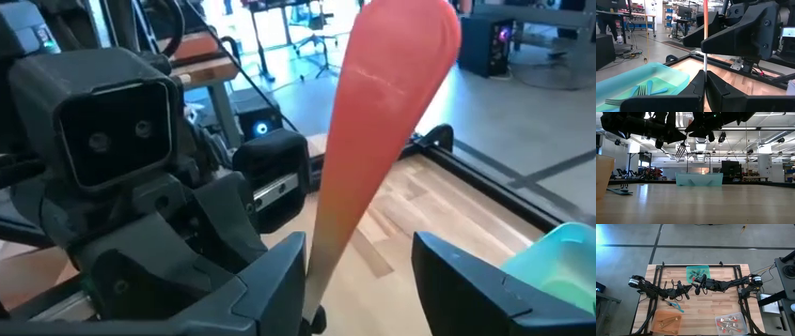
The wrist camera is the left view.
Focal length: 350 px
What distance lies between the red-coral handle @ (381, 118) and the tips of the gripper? 5.5 centimetres
